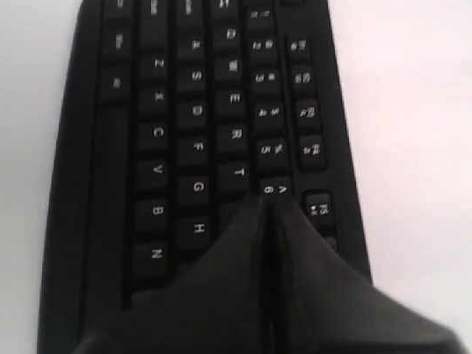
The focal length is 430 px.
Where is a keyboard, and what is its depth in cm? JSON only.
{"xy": [202, 102], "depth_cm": 21.5}
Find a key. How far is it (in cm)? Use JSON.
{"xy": [311, 150], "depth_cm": 20.4}
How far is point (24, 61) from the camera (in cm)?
24.4
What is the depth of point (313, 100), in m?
0.214
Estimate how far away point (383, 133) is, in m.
0.233
